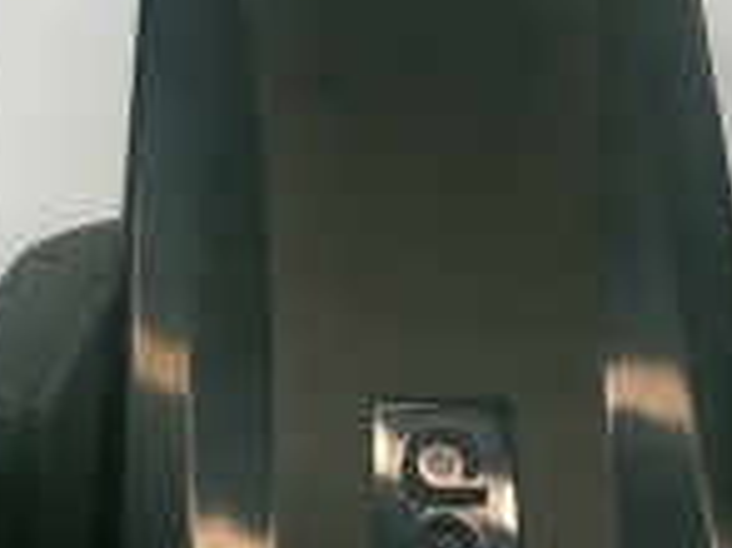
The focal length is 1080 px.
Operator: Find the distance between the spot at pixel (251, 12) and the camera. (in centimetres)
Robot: 9.4 centimetres, roughly.
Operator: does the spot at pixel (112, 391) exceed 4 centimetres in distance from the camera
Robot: yes
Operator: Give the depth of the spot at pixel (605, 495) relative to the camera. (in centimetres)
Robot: That's 7.8 centimetres.
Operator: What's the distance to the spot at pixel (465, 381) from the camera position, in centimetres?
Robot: Close to 8.1 centimetres.
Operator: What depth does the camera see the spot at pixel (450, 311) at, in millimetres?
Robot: It's about 83 millimetres away.
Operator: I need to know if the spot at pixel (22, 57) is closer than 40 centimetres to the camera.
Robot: yes
